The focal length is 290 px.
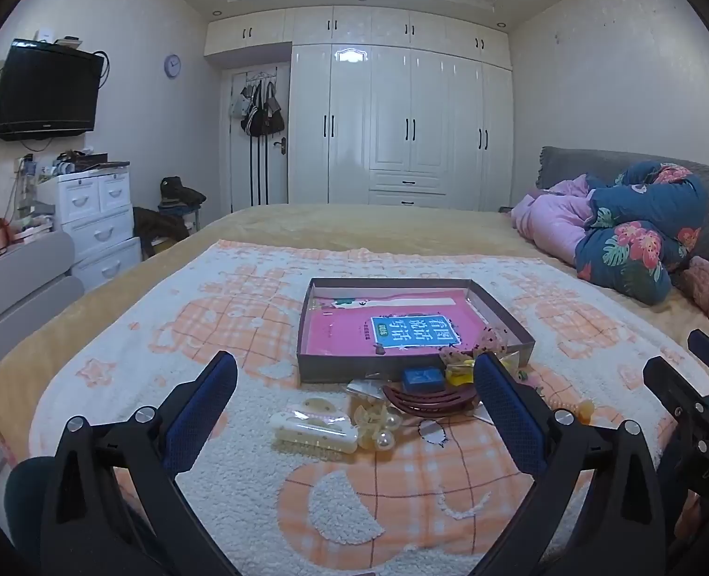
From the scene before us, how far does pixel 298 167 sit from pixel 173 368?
263.0 centimetres

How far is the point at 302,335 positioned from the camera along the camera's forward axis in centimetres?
34.7

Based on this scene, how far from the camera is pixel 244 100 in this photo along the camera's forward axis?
263.3 cm

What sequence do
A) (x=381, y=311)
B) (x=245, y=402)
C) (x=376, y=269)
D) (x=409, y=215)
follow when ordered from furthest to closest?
(x=409, y=215) → (x=376, y=269) → (x=381, y=311) → (x=245, y=402)

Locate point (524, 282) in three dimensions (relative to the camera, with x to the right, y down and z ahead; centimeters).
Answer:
(39.5, -0.9, 58.8)

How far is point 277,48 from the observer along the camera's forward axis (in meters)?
2.145

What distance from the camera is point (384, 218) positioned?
130.8cm

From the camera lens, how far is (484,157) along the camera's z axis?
8.346 feet

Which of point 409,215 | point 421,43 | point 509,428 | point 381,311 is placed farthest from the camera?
point 421,43

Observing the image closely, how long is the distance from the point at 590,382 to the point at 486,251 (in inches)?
25.90

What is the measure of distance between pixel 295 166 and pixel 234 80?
156.3 centimetres

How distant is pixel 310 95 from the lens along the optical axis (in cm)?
229.7

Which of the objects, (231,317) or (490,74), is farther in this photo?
(490,74)

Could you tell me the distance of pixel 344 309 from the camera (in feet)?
1.535

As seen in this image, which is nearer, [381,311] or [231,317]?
[231,317]

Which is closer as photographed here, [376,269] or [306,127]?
[376,269]

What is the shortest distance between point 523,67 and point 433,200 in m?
1.863

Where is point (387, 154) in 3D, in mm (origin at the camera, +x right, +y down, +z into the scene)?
(324, -1284, 2555)

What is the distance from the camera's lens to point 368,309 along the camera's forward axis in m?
0.471

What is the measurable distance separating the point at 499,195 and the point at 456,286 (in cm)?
275.2

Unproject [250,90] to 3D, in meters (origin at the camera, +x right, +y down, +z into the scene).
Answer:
(-1.211, -2.278, 2.606)

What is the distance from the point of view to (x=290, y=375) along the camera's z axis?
317 millimetres

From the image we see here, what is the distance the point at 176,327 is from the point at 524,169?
3089mm
